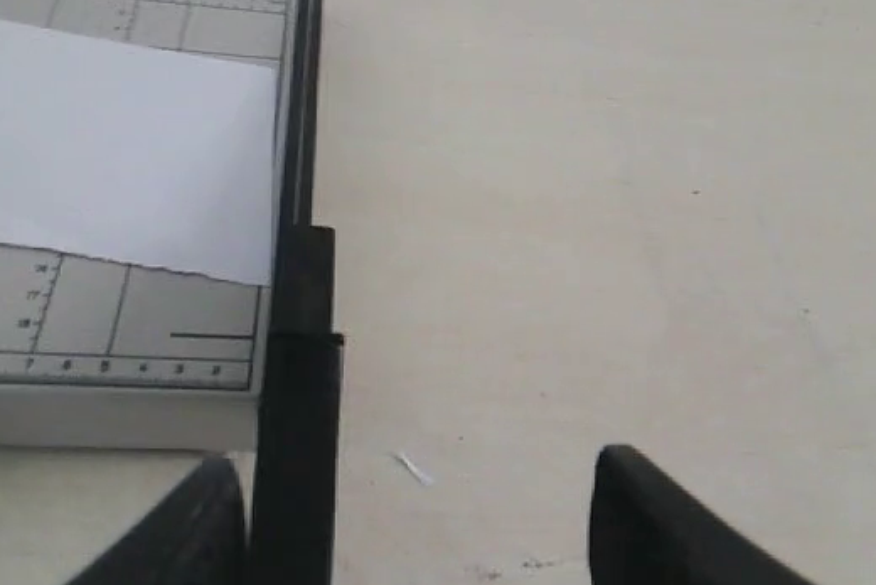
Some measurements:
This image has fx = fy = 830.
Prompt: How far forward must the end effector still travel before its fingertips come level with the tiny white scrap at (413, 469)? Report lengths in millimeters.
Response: 135 millimeters

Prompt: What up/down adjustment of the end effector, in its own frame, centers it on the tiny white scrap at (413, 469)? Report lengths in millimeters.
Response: 78 millimeters down

